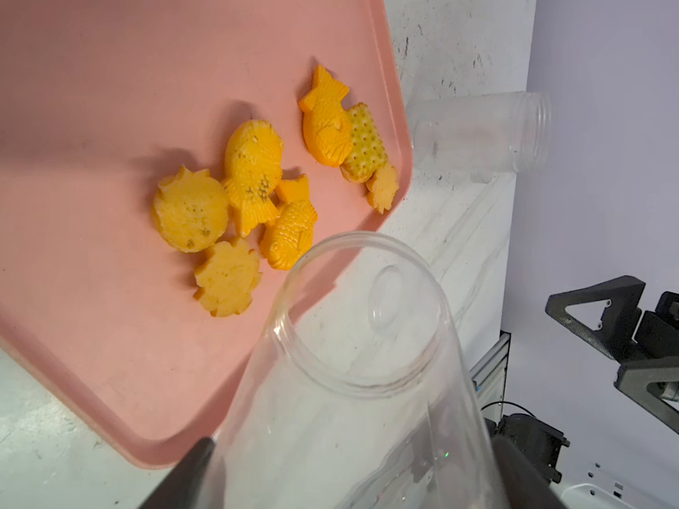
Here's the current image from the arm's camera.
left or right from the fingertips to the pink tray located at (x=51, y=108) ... left
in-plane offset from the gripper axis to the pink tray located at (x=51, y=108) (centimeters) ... 12.4 left, 6.2 up
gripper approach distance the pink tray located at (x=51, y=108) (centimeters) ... 10.2
